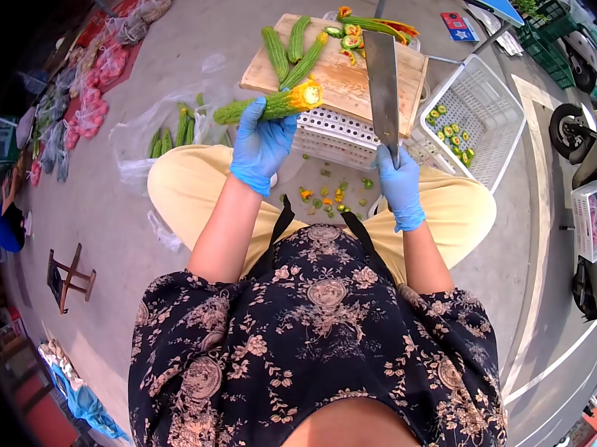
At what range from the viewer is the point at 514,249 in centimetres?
82.4

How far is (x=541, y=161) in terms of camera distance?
2.470ft

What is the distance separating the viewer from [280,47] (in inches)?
20.16

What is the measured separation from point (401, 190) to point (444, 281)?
0.555 ft

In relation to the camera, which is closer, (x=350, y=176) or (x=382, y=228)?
(x=382, y=228)

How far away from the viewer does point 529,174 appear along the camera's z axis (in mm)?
788

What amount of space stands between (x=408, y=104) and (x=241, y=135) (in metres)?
0.509

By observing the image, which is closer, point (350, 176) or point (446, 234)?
point (446, 234)

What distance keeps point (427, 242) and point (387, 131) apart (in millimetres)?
182

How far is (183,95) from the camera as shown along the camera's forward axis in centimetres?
102.0

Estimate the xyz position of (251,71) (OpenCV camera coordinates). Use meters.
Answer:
(-0.156, -0.460, 0.573)

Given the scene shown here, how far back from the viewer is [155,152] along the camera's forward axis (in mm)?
1059

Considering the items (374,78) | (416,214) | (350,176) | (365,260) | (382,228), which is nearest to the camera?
(374,78)

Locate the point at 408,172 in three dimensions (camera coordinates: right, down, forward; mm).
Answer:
(162, -80, 310)

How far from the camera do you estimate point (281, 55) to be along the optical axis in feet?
1.692

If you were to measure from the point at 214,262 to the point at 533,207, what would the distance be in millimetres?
1544

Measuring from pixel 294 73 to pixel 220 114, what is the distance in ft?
1.044

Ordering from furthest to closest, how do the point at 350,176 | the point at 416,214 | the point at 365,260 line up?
the point at 350,176
the point at 365,260
the point at 416,214

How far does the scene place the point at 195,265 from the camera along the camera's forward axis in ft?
1.103

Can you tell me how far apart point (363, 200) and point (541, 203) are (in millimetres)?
1174

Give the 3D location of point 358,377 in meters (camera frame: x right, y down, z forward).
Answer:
(0.044, 0.119, 0.144)

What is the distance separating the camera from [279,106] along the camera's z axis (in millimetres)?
242
